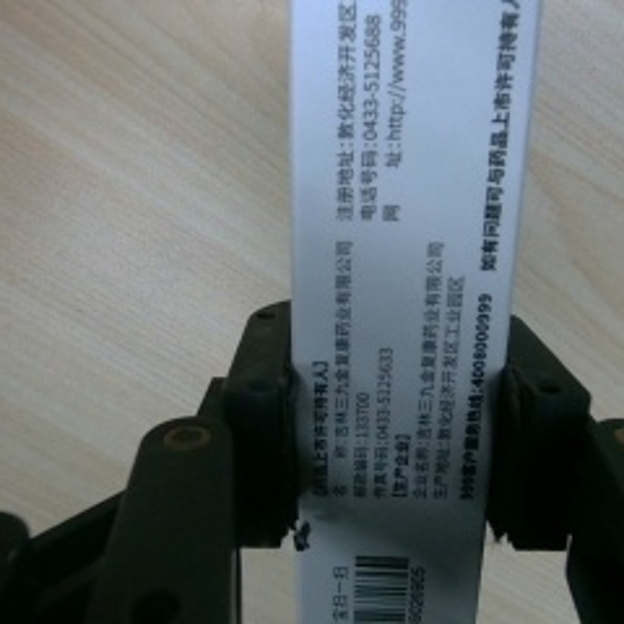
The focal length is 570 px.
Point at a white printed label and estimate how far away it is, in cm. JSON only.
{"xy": [412, 68], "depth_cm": 5.6}
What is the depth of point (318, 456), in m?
0.071
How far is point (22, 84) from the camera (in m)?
0.152
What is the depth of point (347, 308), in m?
0.064
